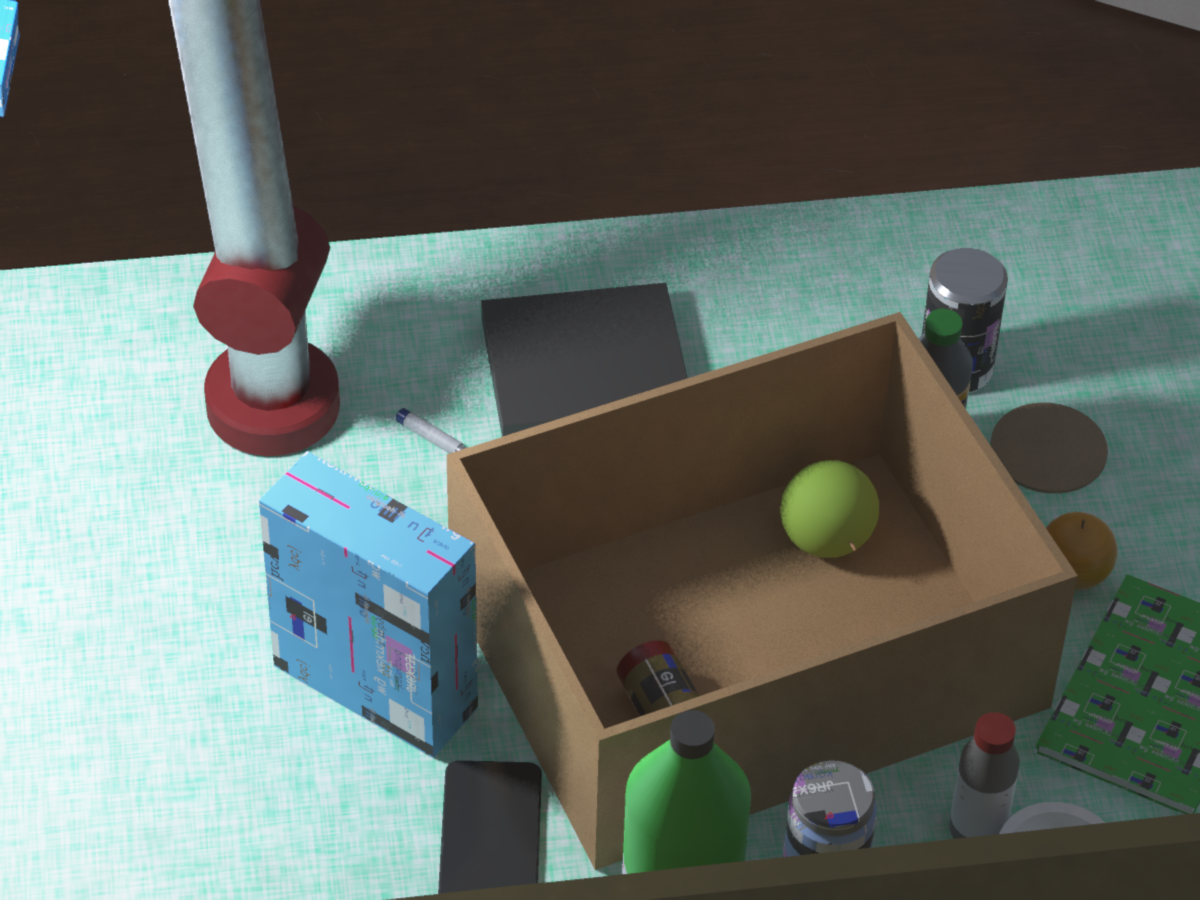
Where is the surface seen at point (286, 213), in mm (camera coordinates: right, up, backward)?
(-252, 190, -2717)

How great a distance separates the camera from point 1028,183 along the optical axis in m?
3.11

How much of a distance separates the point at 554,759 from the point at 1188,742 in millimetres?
506

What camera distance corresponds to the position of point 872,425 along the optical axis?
2.85 m

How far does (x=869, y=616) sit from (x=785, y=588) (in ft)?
0.24

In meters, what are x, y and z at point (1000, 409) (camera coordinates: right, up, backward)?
(0.347, 0.035, -2.927)

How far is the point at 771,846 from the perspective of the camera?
2.63 metres

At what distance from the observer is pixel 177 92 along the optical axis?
453.1 cm

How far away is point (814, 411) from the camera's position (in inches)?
110.39

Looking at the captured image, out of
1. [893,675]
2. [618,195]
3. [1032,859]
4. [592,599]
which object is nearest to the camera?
[1032,859]

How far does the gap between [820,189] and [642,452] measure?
5.704ft

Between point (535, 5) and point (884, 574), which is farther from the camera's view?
point (535, 5)

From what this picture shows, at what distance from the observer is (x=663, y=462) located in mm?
2769

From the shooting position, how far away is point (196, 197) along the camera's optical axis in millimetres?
4402

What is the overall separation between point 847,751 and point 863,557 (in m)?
0.23

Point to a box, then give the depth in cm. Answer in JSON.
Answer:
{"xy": [578, 350], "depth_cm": 292.9}

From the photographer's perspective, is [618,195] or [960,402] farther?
[618,195]

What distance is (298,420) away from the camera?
2.86 meters
